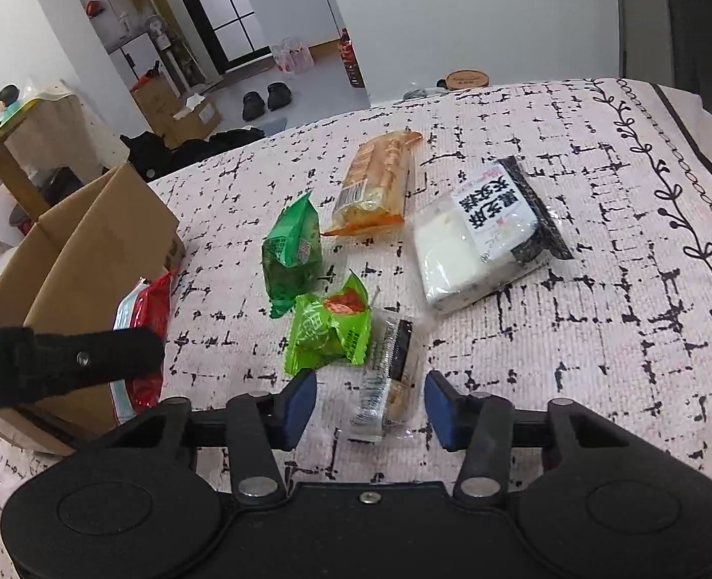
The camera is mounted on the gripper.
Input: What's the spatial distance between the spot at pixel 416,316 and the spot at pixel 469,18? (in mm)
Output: It's about 1165 mm.
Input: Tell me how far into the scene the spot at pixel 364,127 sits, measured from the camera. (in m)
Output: The depth is 0.305 m.
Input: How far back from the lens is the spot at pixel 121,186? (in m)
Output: About 0.230 m from the camera.
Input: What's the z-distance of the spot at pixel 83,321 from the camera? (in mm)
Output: Roughly 177 mm.
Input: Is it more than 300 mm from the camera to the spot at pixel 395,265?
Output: no
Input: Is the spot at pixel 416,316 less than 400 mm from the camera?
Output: yes
